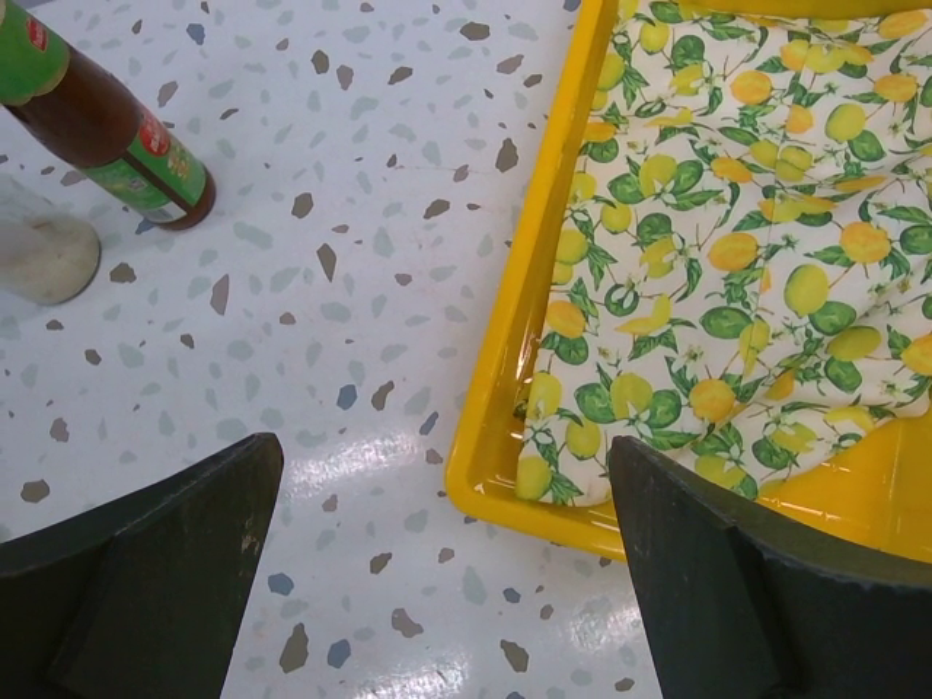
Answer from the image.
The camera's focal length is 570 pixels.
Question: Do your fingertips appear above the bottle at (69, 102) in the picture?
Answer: No.

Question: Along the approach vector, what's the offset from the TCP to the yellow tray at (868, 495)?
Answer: In the gripper's forward direction, the gap from the tips to the yellow tray measures 6.4 cm.

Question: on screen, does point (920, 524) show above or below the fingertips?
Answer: Point (920, 524) appears below the fingertips in the picture.

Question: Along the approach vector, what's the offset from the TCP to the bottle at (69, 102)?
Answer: In the gripper's forward direction, the gap from the tips to the bottle at (69, 102) measures 19.2 cm.

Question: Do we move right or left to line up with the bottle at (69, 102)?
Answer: To line up with the bottle at (69, 102), the gripper must shift left.

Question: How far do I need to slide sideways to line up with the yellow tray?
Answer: The left/right gap between the gripper fingers and the yellow tray measures 22.4 cm to the right.

